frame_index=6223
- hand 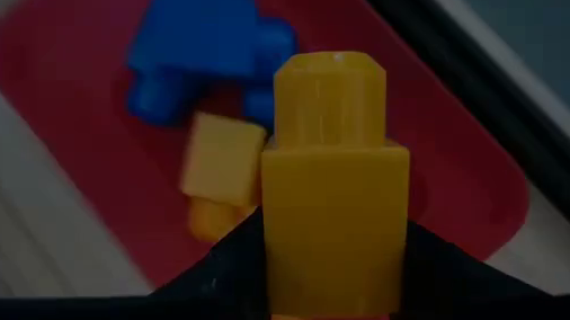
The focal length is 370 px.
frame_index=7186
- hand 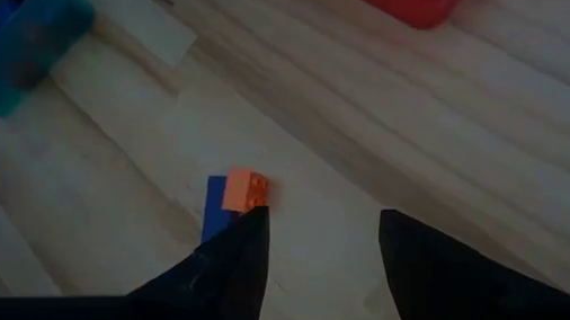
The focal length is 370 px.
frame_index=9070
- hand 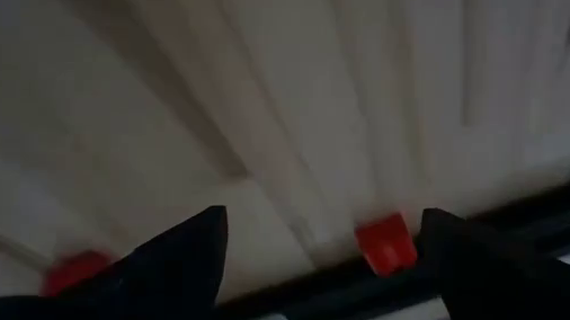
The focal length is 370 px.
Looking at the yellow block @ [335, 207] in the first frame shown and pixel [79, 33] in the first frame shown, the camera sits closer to the yellow block @ [335, 207] in the first frame shown.
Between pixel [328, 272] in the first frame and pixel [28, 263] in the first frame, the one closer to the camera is pixel [328, 272] in the first frame.
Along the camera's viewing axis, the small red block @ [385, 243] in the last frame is 9 inches out.
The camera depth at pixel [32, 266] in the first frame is 8 inches.
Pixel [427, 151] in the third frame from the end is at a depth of 6 inches.
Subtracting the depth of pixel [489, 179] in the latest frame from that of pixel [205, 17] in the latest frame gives -4 inches.
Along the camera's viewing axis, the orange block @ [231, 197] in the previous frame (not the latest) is 11 inches out.
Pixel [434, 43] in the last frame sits 6 inches from the camera.
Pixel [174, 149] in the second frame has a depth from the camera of 13 inches.
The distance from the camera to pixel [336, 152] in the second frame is 11 inches.
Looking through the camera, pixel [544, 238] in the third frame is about 10 inches away.
